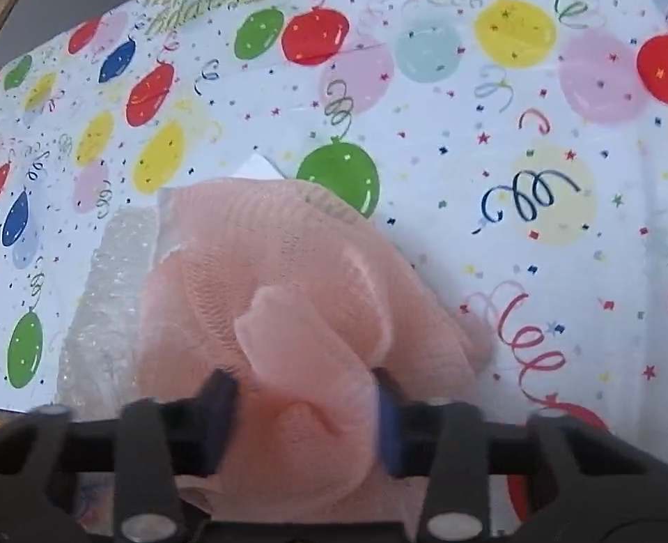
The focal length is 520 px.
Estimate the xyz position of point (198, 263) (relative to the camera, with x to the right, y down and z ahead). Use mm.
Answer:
(-39, -2, 147)

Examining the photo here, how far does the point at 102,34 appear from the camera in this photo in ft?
1.239

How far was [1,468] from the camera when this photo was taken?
0.248ft

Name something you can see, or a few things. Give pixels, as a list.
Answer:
- pink mesh bath sponge [288,284]
- bubble wrap [106,297]

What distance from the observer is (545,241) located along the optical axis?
185 millimetres

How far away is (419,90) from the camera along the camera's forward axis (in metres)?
0.229

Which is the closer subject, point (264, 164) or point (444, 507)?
point (444, 507)

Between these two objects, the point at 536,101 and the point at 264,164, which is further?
the point at 264,164

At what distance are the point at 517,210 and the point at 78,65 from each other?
0.373 metres

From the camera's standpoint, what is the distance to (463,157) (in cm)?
20.9

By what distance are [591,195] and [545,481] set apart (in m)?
0.137

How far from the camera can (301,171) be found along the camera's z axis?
24.0 centimetres

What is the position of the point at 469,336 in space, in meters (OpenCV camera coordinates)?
(0.050, 0.024, 0.185)

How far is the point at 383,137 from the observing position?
22.8cm

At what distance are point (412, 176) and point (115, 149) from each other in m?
0.202

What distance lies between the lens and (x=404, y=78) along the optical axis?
0.234 metres

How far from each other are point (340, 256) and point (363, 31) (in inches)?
6.46

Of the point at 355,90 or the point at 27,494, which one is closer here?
the point at 27,494
